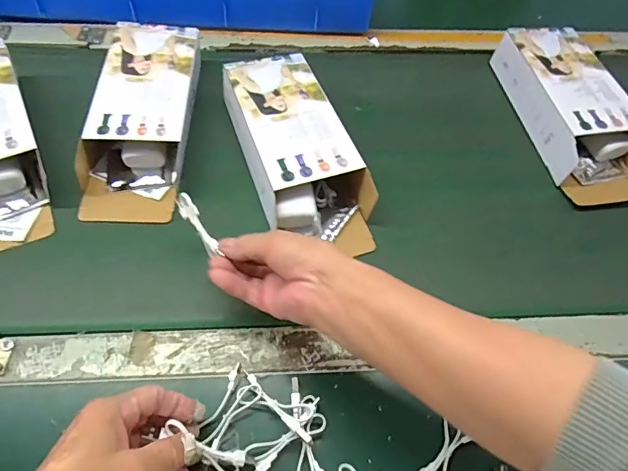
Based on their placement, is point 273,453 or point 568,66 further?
point 568,66

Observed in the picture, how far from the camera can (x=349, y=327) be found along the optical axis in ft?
0.970

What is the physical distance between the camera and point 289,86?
0.505 m

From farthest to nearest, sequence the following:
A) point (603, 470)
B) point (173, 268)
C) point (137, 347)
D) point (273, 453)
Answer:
point (173, 268) > point (137, 347) > point (273, 453) > point (603, 470)

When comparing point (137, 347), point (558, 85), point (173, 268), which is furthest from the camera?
point (558, 85)

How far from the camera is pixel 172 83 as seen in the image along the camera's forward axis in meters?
0.494

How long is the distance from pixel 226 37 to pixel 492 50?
1.202 feet

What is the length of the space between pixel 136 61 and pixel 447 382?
1.534 ft

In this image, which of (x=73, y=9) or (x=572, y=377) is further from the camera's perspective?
(x=73, y=9)

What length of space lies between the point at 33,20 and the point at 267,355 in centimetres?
55.3

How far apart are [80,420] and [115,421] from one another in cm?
2.0

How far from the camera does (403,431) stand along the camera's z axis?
14.12 inches

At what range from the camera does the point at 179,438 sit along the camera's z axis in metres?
0.299

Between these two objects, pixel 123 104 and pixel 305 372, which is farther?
pixel 123 104

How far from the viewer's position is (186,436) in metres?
0.306

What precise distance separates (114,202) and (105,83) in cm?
13.2

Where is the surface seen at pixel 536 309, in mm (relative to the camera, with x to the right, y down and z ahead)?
(213, 70, 439)

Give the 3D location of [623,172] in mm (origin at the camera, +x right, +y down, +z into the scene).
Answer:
(361, -74, 540)

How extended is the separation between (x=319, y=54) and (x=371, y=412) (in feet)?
1.556

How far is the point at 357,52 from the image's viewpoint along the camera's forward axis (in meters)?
0.633

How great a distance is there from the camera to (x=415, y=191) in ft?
1.667

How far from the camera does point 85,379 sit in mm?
365

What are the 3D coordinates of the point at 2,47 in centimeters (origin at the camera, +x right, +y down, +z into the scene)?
(-35.2, -21.2, 49.9)
